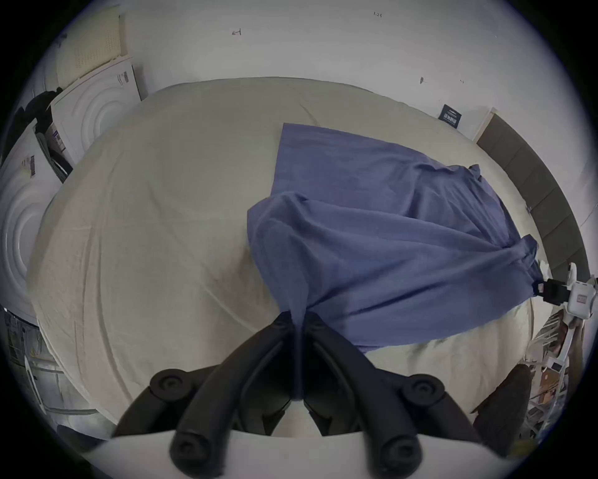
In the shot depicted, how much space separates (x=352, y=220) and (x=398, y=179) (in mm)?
134

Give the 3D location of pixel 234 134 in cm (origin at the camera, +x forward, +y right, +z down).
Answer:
(25.6, -11.2, -18.2)

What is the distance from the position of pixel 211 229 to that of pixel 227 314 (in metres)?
0.086

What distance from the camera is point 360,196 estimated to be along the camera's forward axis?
0.710 feet

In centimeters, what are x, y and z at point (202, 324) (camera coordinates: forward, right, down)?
(12.3, -8.2, 7.1)

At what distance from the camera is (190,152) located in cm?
22.6

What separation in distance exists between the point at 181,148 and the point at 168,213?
148 millimetres

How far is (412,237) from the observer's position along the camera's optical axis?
0.626ft

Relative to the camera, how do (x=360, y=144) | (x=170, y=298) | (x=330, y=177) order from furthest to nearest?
(x=360, y=144) > (x=330, y=177) > (x=170, y=298)

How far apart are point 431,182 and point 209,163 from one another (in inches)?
14.58

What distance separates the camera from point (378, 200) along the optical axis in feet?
0.713

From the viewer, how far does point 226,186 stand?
0.195m

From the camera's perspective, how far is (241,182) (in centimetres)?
20.0

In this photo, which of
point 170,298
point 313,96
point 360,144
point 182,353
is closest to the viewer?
point 182,353

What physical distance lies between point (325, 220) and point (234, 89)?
23.43 inches

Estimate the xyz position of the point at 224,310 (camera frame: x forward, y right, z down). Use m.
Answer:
(0.133, -0.063, 0.059)

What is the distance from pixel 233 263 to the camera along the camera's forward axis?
152mm

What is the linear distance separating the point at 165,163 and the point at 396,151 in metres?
0.400

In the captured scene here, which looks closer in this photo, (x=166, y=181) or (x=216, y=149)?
(x=166, y=181)

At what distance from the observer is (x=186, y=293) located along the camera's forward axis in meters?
0.133

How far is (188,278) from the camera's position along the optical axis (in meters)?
0.140

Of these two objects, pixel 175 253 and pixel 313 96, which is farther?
pixel 313 96

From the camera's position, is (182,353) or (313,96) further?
(313,96)
